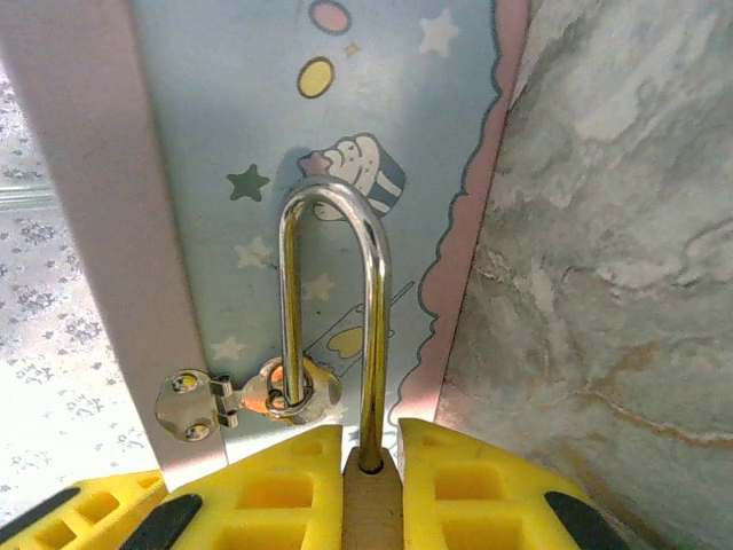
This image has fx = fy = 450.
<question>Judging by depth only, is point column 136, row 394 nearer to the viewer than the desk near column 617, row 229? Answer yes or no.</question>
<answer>No.</answer>
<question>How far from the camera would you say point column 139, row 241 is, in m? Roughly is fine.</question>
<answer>That's 0.07 meters.</answer>
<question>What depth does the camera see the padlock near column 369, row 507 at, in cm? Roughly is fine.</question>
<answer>It's about 7 centimeters away.</answer>
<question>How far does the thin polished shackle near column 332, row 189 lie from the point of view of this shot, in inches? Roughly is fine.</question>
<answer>Looks like 3 inches.</answer>
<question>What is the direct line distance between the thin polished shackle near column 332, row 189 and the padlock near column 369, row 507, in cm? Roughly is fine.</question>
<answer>Estimated: 5 centimeters.</answer>
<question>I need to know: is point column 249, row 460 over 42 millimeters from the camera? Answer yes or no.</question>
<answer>Yes.</answer>
